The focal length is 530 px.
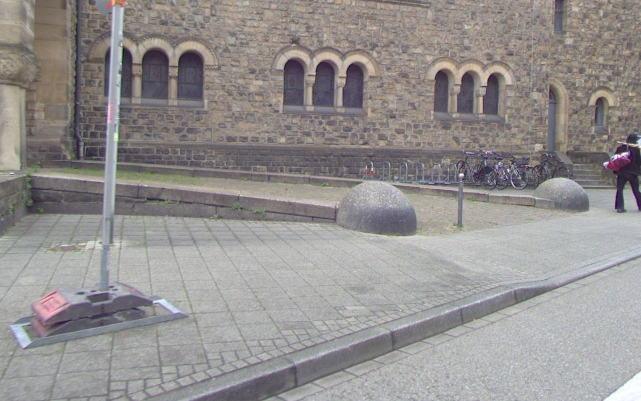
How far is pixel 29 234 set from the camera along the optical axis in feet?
21.7

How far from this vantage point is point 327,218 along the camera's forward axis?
8735 mm

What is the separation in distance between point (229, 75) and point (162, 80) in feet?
6.48

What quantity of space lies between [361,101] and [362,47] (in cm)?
172

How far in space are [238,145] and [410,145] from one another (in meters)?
5.79

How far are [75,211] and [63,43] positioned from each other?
633cm

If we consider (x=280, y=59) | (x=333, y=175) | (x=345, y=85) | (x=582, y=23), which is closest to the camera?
(x=333, y=175)

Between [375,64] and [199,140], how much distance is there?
614cm

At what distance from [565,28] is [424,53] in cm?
712

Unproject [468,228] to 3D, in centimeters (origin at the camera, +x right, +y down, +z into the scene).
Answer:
(250, 45, 936)

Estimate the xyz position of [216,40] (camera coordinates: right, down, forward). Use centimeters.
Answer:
(-309, -458, 1543)

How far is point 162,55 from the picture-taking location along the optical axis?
1532 cm

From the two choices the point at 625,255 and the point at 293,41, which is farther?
the point at 293,41

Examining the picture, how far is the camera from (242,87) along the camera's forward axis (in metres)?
15.8

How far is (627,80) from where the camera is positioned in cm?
2201

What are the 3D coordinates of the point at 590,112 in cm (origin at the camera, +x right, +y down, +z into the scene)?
(1055, -334, 2153)

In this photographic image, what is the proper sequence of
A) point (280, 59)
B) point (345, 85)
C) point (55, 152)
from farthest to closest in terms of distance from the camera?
point (345, 85) > point (280, 59) > point (55, 152)

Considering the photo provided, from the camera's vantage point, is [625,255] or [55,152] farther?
[55,152]

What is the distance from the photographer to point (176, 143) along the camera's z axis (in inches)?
601

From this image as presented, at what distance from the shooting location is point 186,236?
7093mm

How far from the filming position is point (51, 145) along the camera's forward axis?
1261 centimetres

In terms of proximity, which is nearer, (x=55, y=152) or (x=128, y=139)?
(x=55, y=152)

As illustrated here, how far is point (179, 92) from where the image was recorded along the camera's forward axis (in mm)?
15600
